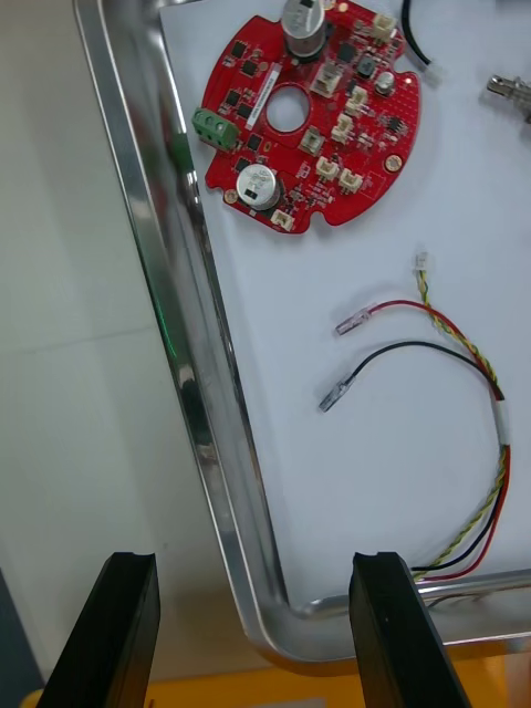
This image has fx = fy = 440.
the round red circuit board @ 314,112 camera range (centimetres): 17.7
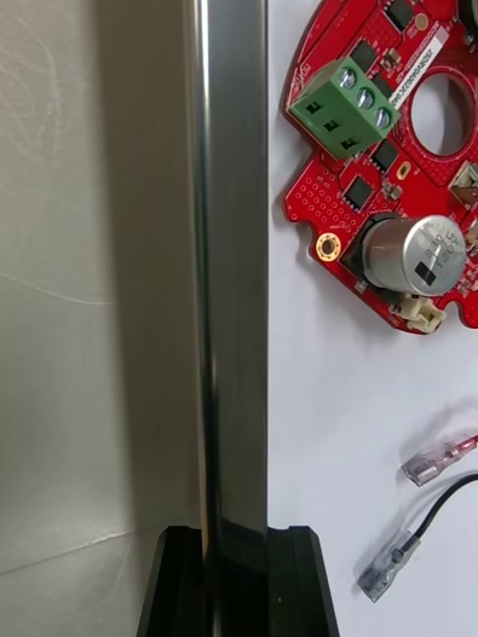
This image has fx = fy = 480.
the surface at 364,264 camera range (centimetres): 11.8
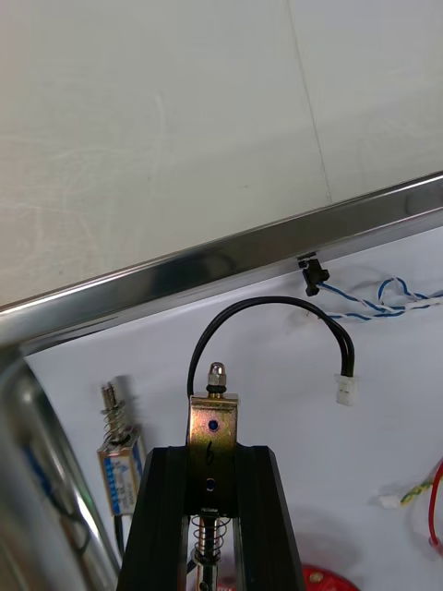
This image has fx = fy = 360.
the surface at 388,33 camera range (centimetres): 14.2
